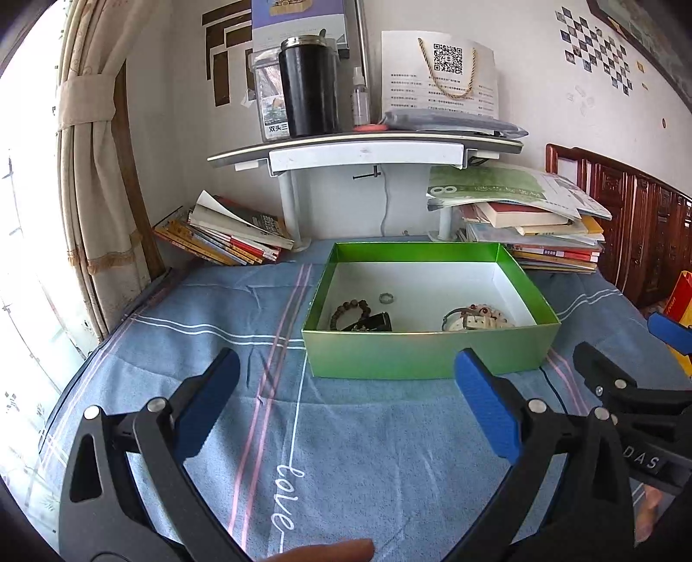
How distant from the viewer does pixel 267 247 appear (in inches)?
20.71

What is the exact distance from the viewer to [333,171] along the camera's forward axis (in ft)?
1.934

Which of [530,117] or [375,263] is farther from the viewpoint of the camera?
[530,117]

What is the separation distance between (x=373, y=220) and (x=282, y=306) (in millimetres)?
344

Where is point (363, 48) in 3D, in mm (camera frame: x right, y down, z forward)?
(38, -489, 421)

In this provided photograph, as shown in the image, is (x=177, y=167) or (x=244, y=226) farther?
(x=177, y=167)

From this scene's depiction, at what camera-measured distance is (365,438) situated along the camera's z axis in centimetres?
21.7

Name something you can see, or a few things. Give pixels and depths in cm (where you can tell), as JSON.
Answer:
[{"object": "green box", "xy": [427, 352], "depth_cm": 24.6}, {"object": "black flask", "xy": [309, 87], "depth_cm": 29.9}, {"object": "small ring", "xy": [386, 298]}, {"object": "shelf", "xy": [363, 149], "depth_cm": 29.7}, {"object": "dark bead bracelet", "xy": [346, 311]}]

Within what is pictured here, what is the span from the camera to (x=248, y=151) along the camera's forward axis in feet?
1.025

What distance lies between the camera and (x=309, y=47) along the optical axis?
0.869ft

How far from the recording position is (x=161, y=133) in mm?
474

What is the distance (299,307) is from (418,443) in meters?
0.266

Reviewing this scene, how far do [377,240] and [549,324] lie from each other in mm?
470

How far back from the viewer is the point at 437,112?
322 mm

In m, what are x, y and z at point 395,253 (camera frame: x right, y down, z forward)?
(0.078, -0.033, 0.418)

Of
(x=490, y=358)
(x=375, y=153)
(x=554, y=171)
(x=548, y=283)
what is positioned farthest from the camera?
(x=554, y=171)

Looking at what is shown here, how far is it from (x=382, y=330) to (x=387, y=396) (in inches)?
3.25

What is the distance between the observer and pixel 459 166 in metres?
0.303
